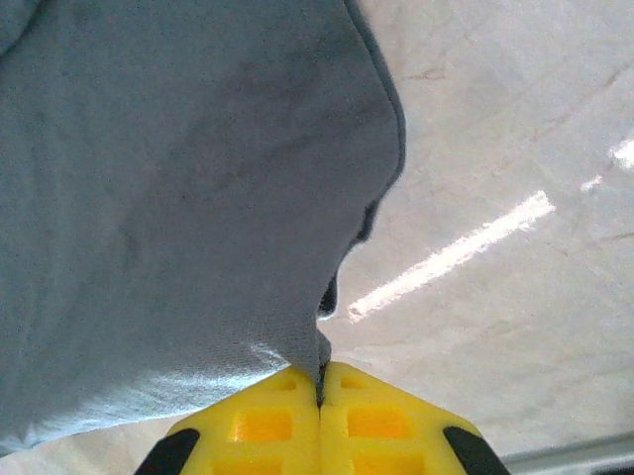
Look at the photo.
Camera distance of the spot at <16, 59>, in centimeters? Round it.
22 centimeters
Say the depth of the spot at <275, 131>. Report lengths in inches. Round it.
7 inches
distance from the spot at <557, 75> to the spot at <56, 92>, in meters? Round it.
0.25 meters
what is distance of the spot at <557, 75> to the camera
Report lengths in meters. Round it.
0.15 meters
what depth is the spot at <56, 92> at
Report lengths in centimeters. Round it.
22 centimeters
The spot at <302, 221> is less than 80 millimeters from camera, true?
no
